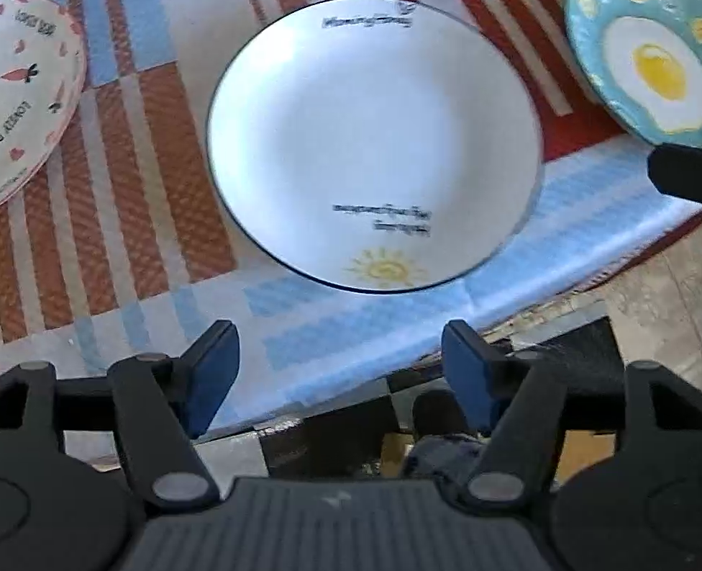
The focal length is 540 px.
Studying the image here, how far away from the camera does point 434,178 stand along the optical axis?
322mm

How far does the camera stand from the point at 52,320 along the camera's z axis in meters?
0.297

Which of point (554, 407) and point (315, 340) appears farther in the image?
point (315, 340)

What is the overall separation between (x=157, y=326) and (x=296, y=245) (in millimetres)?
96

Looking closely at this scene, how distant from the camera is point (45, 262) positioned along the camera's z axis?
0.304m

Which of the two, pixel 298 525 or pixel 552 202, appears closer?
pixel 298 525

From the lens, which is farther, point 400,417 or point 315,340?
point 400,417

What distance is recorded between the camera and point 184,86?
1.102 feet

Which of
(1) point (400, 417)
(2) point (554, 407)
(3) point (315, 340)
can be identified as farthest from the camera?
(1) point (400, 417)

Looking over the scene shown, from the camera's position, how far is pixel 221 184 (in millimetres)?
284

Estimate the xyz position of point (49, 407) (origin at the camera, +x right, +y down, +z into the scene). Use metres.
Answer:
(-0.050, 0.022, 0.078)

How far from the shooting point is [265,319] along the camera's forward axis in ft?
1.004

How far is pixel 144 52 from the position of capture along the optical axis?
0.340m

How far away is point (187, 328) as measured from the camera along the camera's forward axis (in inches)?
11.88

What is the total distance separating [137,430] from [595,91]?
348 mm

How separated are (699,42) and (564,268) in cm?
26.3

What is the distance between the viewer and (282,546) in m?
0.055

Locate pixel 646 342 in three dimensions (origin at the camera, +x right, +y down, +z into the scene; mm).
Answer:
(684, 153, 1111)

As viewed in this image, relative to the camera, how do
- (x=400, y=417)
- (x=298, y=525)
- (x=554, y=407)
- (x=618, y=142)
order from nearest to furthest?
(x=298, y=525), (x=554, y=407), (x=618, y=142), (x=400, y=417)

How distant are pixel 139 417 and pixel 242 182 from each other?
0.760 feet

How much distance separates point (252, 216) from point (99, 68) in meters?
0.179

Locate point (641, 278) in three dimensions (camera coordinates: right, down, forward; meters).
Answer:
(0.690, 0.004, 1.146)

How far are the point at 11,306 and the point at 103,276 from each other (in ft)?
0.232
